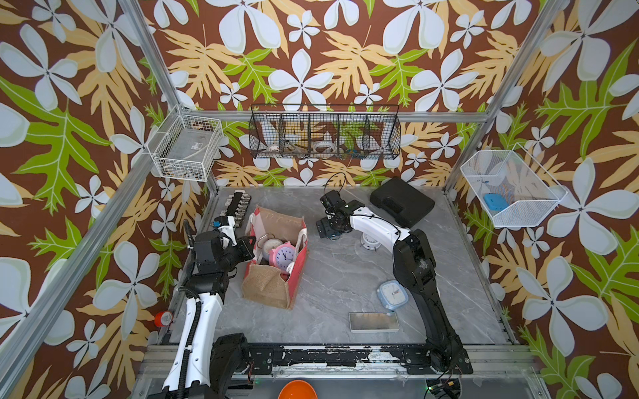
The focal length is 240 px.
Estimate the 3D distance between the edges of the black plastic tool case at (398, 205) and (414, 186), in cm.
13.7
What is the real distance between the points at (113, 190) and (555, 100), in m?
1.243
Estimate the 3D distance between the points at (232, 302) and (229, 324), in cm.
7.4
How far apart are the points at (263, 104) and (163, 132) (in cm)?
36.1
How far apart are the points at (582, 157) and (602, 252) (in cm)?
23.6
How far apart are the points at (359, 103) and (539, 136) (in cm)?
57.7
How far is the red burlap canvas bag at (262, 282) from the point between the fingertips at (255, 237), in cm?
14.5
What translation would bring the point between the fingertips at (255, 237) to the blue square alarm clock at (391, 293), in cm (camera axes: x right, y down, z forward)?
46.3, 20.5, 6.4
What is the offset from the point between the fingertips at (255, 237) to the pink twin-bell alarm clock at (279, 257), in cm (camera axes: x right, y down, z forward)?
7.1, 7.4, 5.6
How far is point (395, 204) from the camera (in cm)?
110.2
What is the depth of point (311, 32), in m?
0.745
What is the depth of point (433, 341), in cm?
65.5
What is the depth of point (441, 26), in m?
0.732
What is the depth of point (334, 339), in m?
0.796
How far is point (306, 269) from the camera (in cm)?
95.9
